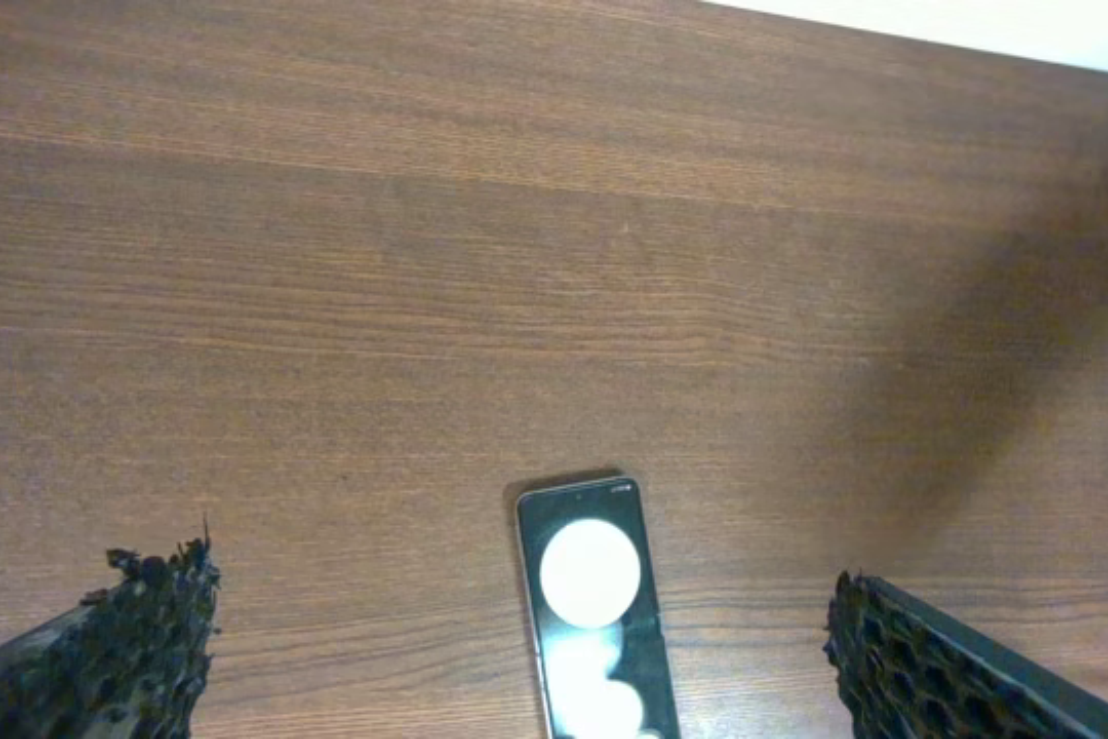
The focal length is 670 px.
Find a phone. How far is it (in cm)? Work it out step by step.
Position in the image: (589, 586)
Edges: (533, 625), (656, 605)
Apparent size = √((656 - 533)² + (625 - 605)²) = 125 px
Real size ≈ 7.0 cm
Distance from the camera = focal length × real size / apparent size = 670 × 7.0 / 125 = 37.5 cm
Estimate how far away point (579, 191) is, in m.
0.41
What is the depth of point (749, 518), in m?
0.40
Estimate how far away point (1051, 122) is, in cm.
52.4
